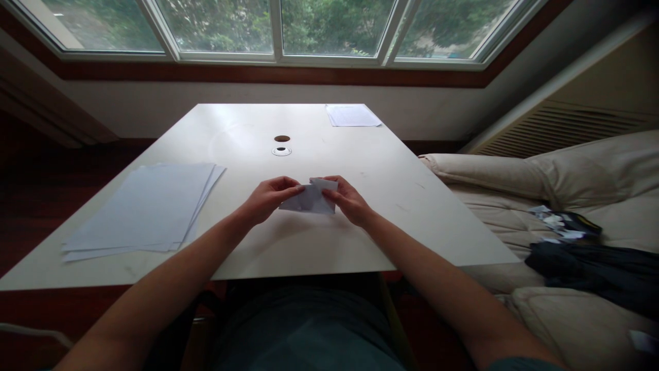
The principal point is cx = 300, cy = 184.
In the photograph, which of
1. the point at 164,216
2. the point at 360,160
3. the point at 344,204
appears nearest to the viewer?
the point at 344,204

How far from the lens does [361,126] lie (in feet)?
2.287

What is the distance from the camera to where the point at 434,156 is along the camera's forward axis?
3.110 feet

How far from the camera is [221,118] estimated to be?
2.453 feet

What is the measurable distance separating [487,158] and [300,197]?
1207mm

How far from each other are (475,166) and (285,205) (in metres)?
1.167

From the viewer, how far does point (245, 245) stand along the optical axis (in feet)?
1.000

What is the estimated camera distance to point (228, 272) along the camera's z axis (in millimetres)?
286

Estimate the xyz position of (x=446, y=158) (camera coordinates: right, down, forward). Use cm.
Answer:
(83.7, -19.8, 92.0)

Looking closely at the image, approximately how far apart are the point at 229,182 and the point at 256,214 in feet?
0.679

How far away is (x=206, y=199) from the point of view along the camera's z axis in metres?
0.399

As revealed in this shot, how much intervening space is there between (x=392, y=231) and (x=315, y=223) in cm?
14.0

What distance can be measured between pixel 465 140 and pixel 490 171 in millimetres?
1370

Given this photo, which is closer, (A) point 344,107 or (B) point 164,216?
(B) point 164,216

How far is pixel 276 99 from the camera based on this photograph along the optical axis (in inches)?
55.02

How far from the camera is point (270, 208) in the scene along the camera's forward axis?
0.292 meters

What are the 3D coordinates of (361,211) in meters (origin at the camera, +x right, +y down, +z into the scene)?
(0.100, 0.060, 0.267)

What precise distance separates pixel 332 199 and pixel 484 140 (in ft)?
6.698

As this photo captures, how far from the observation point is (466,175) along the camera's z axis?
2.875 feet

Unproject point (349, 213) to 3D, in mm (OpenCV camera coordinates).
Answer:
(82, 64, 270)

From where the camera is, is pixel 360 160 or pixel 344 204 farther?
pixel 360 160

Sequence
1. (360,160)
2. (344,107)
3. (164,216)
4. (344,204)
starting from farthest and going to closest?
(344,107) → (360,160) → (164,216) → (344,204)

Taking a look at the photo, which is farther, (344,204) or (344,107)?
(344,107)
